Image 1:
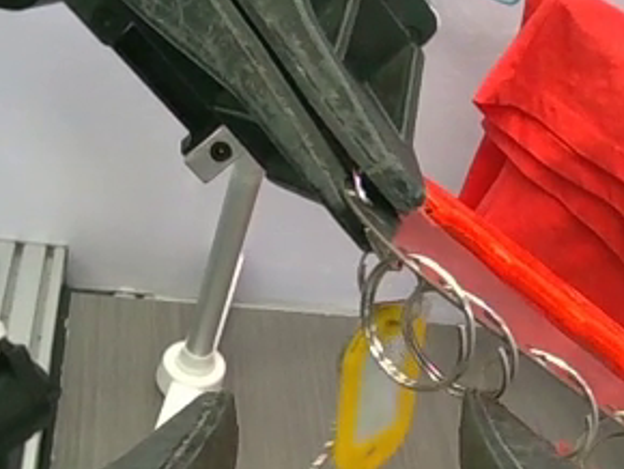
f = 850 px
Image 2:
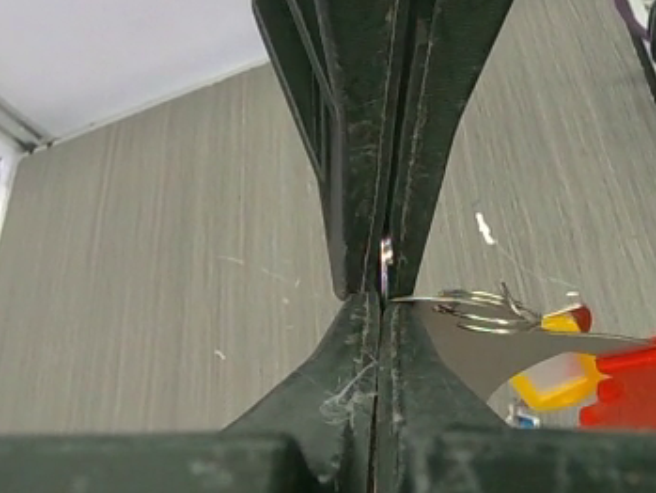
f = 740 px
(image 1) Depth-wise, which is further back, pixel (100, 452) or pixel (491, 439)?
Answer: Pixel (100, 452)
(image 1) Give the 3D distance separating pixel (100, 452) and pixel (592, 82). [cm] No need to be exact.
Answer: Roughly 48 centimeters
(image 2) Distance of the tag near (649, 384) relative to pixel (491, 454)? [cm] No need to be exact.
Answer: Roughly 14 centimeters
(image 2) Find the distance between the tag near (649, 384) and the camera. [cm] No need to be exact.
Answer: Roughly 16 centimeters
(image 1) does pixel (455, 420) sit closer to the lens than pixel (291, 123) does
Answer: No
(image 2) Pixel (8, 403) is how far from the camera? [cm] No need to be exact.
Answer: Roughly 72 centimeters
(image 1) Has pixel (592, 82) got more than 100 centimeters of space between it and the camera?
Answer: No
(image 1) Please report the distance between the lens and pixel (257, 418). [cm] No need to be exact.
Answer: Roughly 75 centimeters
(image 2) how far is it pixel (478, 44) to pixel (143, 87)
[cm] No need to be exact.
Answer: Roughly 82 centimeters
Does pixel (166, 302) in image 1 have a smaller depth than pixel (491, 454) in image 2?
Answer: No
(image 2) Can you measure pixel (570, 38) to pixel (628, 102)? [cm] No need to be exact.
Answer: Roughly 9 centimeters
